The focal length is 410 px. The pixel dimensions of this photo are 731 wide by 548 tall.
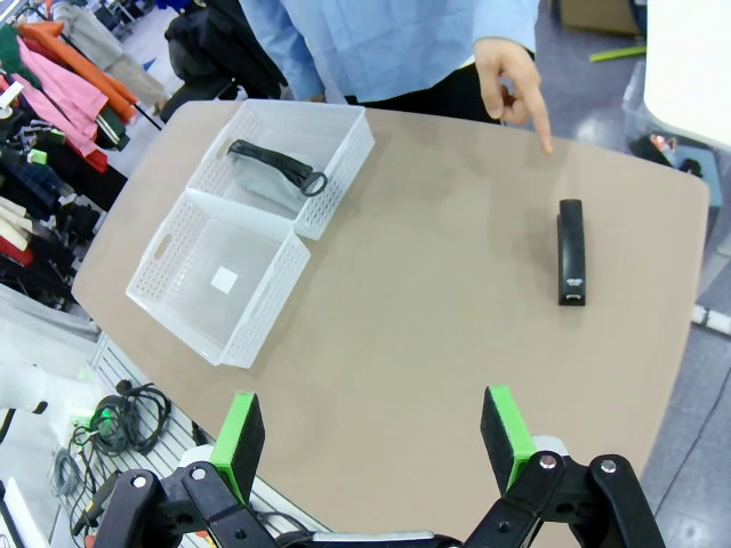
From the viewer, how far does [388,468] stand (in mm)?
447

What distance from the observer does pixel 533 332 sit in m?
0.44

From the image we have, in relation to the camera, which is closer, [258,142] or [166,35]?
[258,142]

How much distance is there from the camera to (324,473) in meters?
0.47

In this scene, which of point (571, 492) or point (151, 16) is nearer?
point (571, 492)

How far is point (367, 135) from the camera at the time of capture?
0.62 m

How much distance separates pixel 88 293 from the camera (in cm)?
83.8

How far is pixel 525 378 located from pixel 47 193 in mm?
2006

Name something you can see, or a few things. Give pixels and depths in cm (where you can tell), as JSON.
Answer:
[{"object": "table", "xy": [434, 287], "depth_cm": 51.4}, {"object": "stapler", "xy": [571, 252], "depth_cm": 42.0}, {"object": "label", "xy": [223, 277], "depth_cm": 66.1}, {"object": "band", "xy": [273, 161]}]

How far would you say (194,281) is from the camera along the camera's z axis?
2.249 feet

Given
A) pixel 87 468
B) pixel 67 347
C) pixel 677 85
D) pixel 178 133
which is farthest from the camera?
pixel 67 347

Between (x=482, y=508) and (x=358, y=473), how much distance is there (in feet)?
0.50

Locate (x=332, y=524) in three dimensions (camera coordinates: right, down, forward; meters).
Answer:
(-0.040, 0.295, 0.442)

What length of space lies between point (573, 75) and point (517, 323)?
1752 mm

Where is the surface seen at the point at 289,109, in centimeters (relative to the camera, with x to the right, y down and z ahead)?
(-13.7, -30.7, 68.9)

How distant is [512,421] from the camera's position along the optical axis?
0.11 meters

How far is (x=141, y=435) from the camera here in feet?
2.58

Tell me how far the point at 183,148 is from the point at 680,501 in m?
1.73
